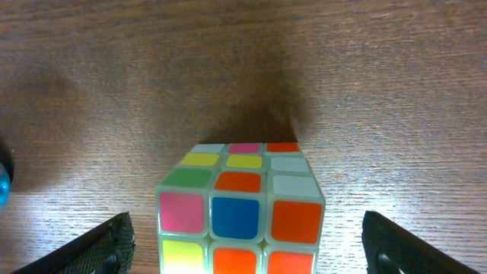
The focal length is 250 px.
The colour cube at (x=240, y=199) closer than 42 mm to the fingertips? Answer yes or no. Yes
